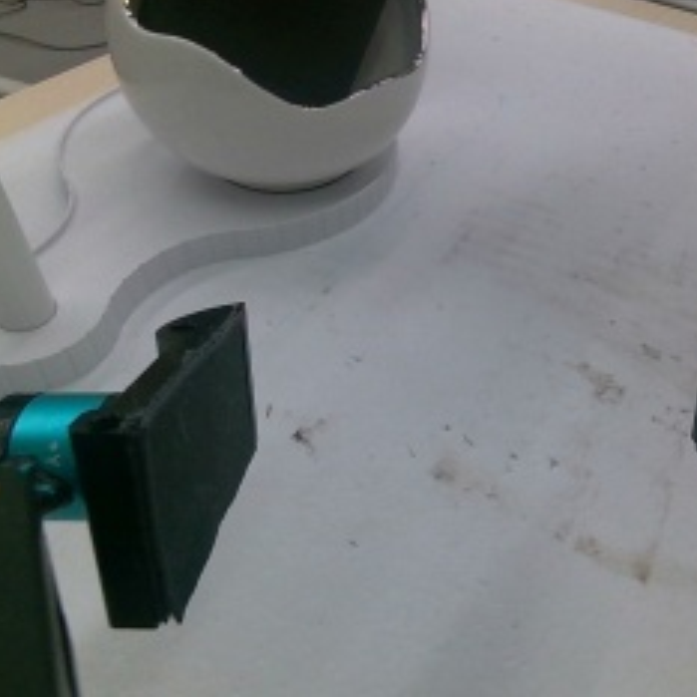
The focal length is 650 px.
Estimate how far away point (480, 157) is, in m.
0.36
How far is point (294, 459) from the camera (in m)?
0.22
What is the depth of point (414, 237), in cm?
30.8
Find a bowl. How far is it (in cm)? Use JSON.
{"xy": [270, 67], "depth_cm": 26.4}
